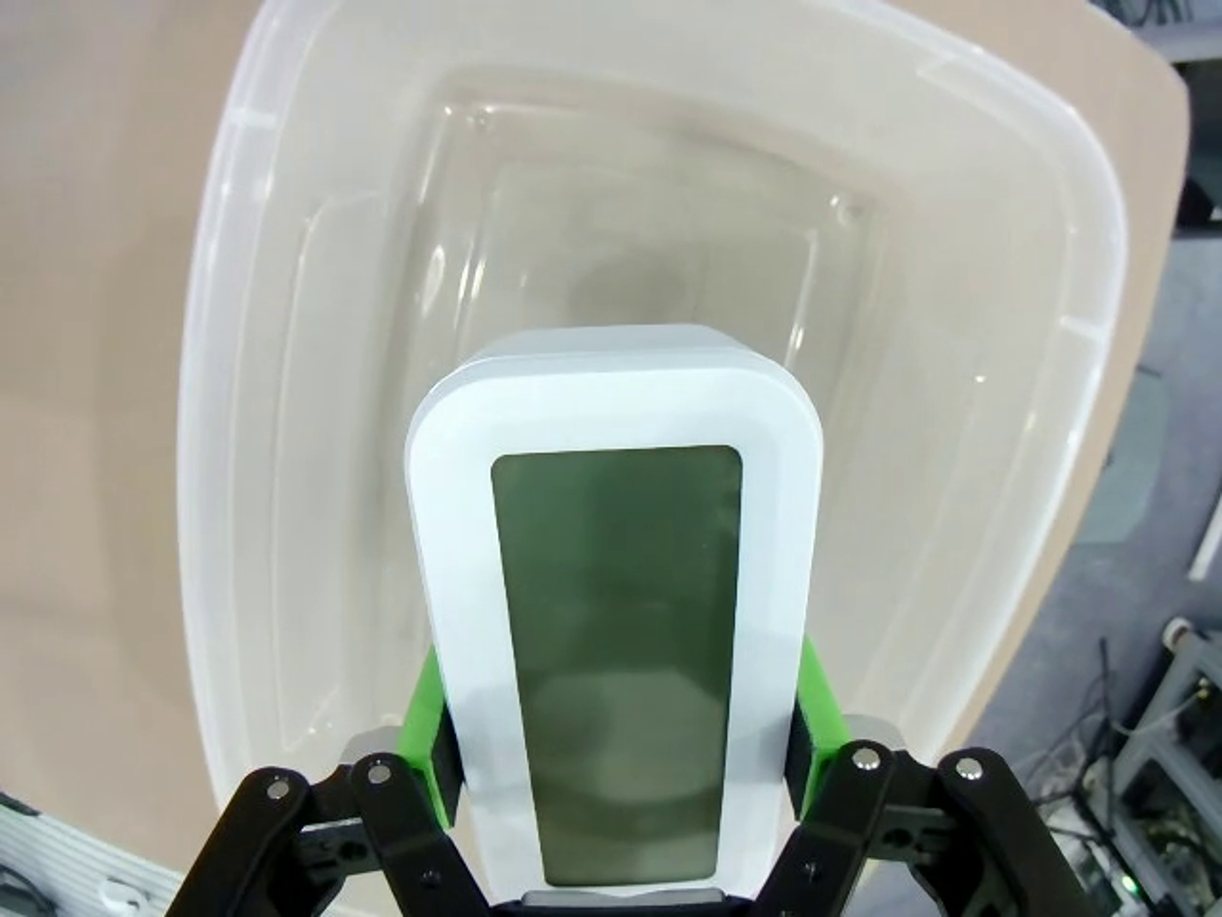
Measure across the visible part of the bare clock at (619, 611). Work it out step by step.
True span ≈ 6.0 cm
Edge pixels: (429, 613), (804, 610)
Span in pixels = √((804 - 429)² + (613 - 610)²) = 375 px
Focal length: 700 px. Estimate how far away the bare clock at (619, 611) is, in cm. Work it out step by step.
Distance = focal length · true span / span in pixels = 700 · 6.0 / 375 = 11.2 cm
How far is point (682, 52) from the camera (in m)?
0.197
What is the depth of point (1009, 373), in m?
0.174
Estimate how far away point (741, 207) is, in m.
0.223
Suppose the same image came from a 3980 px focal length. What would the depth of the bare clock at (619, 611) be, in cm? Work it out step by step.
Distance = focal length · true span / span in pixels = 3980 · 6.0 / 375 = 63.7 cm
